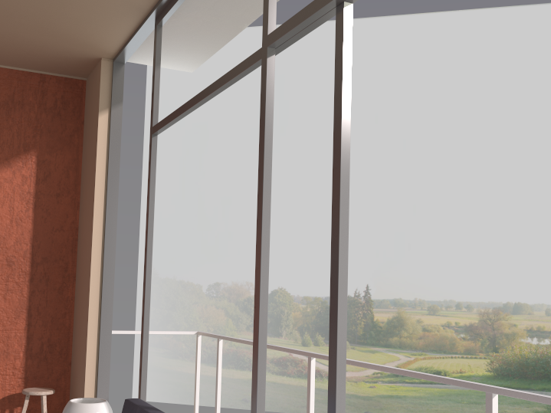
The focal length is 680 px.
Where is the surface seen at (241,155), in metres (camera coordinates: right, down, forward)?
(-1.13, -1.68, 22.72)

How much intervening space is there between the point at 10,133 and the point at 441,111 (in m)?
17.8

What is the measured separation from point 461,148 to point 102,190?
17645 millimetres

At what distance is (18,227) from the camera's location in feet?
17.4

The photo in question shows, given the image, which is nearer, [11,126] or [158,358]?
[11,126]

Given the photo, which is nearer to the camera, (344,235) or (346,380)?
(344,235)

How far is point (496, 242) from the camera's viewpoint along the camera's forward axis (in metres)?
20.6

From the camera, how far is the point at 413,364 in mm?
20660

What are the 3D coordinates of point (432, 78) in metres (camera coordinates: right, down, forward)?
(4.87, -3.97, 21.69)

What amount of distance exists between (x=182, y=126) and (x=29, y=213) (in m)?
18.2

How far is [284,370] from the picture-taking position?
845 inches

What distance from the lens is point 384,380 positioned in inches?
818

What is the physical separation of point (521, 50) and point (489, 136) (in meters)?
2.75

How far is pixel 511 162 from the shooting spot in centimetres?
2084

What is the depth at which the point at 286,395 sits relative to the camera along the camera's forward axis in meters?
21.3

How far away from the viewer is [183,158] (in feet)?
76.0

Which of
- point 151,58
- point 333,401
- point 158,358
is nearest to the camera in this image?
point 333,401

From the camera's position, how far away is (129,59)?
5.22 metres

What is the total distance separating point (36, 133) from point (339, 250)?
397 cm

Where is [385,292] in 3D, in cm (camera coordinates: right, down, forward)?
(337, 265, 2112)

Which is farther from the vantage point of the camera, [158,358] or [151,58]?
[158,358]

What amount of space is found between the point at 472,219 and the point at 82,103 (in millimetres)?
17016

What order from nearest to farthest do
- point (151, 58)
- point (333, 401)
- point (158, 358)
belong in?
point (333, 401), point (151, 58), point (158, 358)
